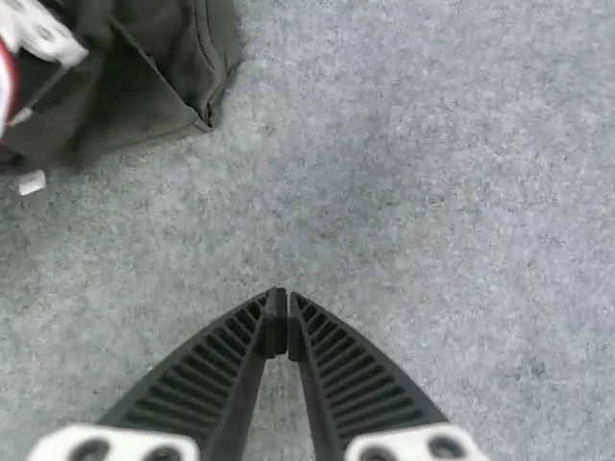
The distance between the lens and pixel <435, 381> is 31.6 cm.
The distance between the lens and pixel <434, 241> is 32.7 cm.
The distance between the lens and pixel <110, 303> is 26.7 cm.
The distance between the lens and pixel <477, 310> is 33.0 cm.
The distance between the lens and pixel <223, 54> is 30.1 cm.
